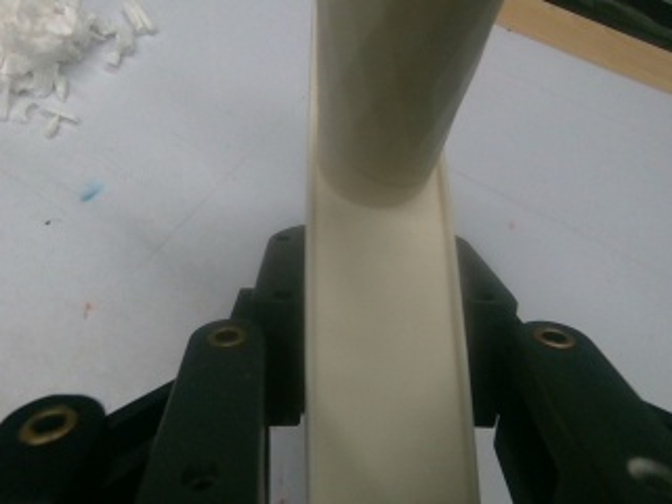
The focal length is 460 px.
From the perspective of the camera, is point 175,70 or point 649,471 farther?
point 175,70

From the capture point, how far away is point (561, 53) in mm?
319

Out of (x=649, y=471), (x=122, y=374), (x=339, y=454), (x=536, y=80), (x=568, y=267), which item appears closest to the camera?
(x=649, y=471)

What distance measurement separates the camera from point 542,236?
23.5 cm

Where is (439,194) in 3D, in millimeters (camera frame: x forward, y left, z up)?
(91, -21, 12)

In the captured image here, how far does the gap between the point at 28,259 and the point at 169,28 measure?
17.2 cm

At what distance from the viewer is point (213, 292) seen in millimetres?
196

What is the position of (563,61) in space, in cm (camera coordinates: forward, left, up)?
(31.4, -15.6, 13.0)

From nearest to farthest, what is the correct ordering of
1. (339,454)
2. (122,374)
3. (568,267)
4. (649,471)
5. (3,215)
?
1. (649,471)
2. (339,454)
3. (122,374)
4. (3,215)
5. (568,267)

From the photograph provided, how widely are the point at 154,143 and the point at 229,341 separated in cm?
19.0

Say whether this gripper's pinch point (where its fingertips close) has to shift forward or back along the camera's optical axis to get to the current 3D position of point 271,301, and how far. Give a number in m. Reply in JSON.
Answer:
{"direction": "back", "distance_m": 0.031}

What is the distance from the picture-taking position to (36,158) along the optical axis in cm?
22.0

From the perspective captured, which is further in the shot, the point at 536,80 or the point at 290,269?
the point at 536,80

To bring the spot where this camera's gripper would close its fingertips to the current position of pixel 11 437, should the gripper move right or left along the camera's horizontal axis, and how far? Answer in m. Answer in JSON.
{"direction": "left", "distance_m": 0.047}

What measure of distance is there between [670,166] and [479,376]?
272 millimetres

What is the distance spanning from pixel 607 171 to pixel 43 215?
0.980 ft

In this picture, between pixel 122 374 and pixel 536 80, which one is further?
pixel 536 80

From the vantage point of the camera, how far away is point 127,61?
0.26 metres

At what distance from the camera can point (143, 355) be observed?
0.18 metres

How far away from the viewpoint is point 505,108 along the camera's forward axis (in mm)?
283

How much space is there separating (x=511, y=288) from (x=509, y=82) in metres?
0.15

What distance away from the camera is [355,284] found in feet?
0.27

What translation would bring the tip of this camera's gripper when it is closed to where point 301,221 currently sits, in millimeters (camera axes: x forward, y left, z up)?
(109, 23, 21)

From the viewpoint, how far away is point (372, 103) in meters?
0.07

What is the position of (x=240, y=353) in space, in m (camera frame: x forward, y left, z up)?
(0.069, 0.014, -0.015)

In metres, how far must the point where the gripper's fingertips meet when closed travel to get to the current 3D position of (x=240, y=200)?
0.13

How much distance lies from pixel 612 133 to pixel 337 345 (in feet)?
0.92
